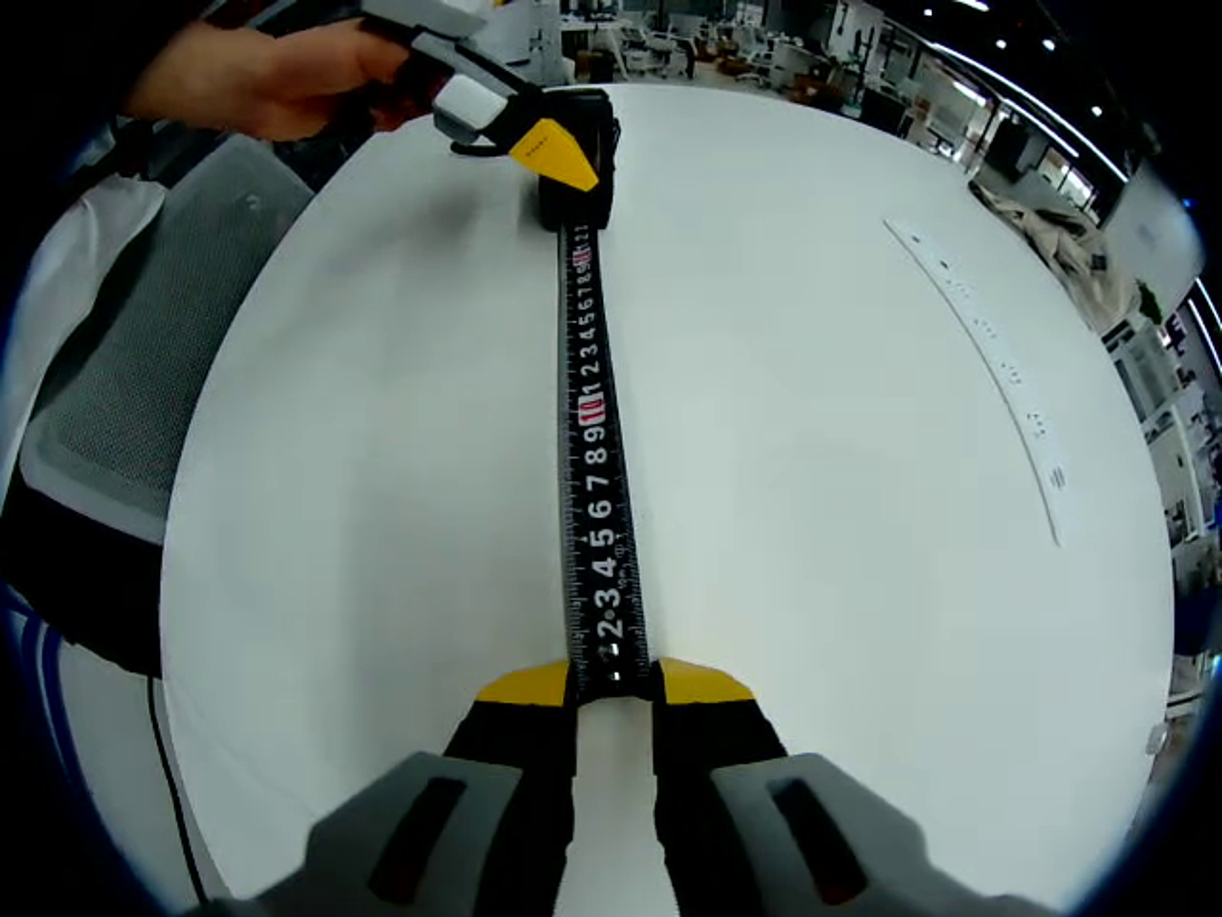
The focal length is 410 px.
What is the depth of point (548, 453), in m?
0.157
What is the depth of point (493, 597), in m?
0.135
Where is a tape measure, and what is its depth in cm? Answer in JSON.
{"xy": [604, 610], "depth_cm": 11.8}
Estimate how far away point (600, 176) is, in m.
0.180
